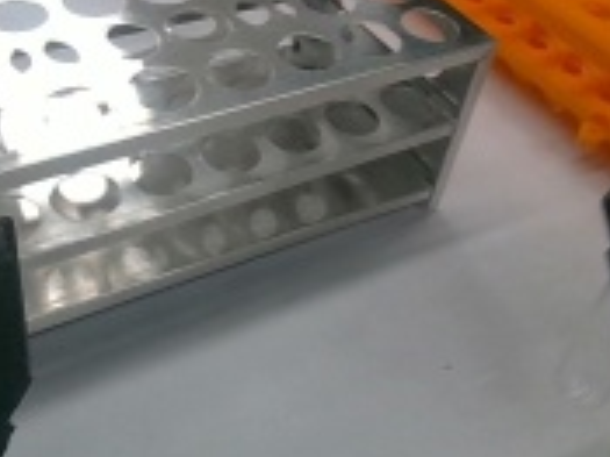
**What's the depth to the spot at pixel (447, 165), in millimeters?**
The camera is separated from the spot at pixel (447, 165) by 276 mm.

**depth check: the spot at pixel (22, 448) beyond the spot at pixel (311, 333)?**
no

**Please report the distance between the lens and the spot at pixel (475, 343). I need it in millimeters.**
From where the picture was taken, the spot at pixel (475, 343) is about 251 mm away.

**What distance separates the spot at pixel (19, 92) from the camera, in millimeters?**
Along the camera's viewing axis, the spot at pixel (19, 92) is 192 mm out.

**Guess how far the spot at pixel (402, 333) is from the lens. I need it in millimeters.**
The spot at pixel (402, 333) is at a depth of 250 mm.

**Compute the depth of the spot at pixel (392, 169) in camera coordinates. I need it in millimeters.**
From the look of it, the spot at pixel (392, 169) is 272 mm from the camera.

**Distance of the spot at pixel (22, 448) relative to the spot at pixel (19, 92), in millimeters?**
The straight-line distance between the spot at pixel (19, 92) and the spot at pixel (22, 448) is 95 mm.

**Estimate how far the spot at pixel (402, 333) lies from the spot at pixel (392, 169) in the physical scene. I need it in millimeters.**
As the crow flies, the spot at pixel (392, 169) to the spot at pixel (402, 333) is 60 mm.

